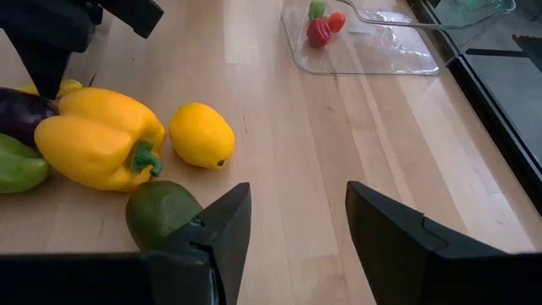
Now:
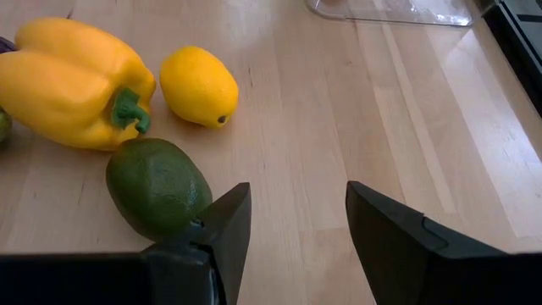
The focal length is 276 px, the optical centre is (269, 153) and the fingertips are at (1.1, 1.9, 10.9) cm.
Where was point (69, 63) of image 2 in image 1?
[101, 123]
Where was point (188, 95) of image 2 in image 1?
[192, 143]
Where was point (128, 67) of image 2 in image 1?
[146, 123]
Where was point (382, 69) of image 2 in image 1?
[359, 113]
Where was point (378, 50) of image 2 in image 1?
[356, 98]
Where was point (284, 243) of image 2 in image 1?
[275, 270]
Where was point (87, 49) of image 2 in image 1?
[115, 111]
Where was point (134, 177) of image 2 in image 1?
[149, 213]
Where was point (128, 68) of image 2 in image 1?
[145, 124]
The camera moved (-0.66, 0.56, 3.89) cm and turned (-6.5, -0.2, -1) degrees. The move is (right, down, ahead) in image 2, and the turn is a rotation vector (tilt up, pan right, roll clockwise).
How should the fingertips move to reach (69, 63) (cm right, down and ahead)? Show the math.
Match in image 1: (101, 123)
Lens distortion: small
Corrected for the turn = (101, 123) rotated by (6.5, 0.2, 1) degrees = (100, 88)
Disparity in x = 100 − 69 = 31 px
Pixels from centre = 100 − 269 = -169 px
Depth = (focal length × move right − pixels from centre × move ahead) / disparity = (276 × (-0.66) − (-169) × 3.89) / 31 = (-182.16 − (-657.41)) / 31 = 475.25 / 31 = 15.3 cm
Right of the camera ≈ -11.2 cm
Down from the camera ≈ -5.1 cm
From the fingertips = (right, down, depth) − fingertips = (-11.2, -5.1, 15.3) − (1.1, 1.9, 10.9) = (-12.3, -7.0, 4.4) cm
Between the fingers? no
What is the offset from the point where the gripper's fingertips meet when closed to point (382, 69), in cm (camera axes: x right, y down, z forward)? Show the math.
Match in image 1: (359, 113)
Lens distortion: small
Corrected for the turn = (359, 113) rotated by (6.5, 0.2, 1) degrees = (363, 82)
Disparity in x = 363 − 382 = -19 px
Pixels from centre = 363 − 269 = 94 px
Depth = (focal length × move right − pixels from centre × move ahead) / disparity = (276 × (-0.66) − 94 × 3.89) / (-19) = (-182.16 − 365.66) / (-19) = -547.82 / (-19) = 28.8 cm
Right of the camera ≈ 11.9 cm
Down from the camera ≈ -8.9 cm
From the fingertips = (right, down, depth) − fingertips = (11.9, -8.9, 28.8) − (1.1, 1.9, 10.9) = (10.8, -10.8, 17.9) cm
Between the fingers? no
